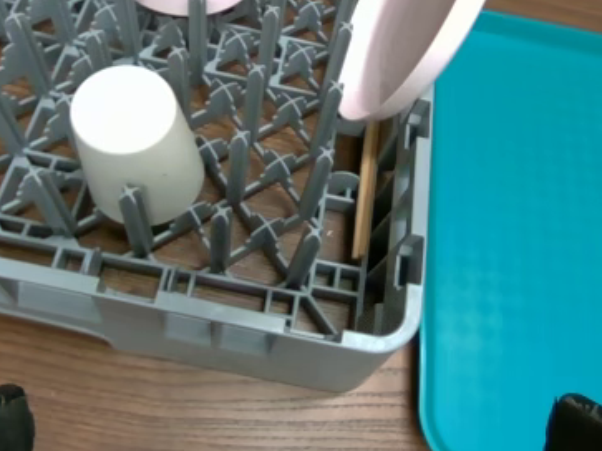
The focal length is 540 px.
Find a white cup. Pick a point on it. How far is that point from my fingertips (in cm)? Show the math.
Where the fingertips would meet: at (286, 415), depth ≈ 9.5 cm
White cup: at (136, 150), depth ≈ 28.2 cm
Forward = object depth − fingertip depth = 28.2 − 9.5 = 18.7 cm
Right of the fingertips ≈ -8.0 cm
Down from the fingertips ≈ -7.3 cm
Distance = √(forward² + right² + down²) = √(18.7² + (-8.0)² + (-7.3)²) = 21.6 cm
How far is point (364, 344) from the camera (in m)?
0.27
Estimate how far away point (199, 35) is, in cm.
39.3
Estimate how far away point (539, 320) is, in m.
0.40
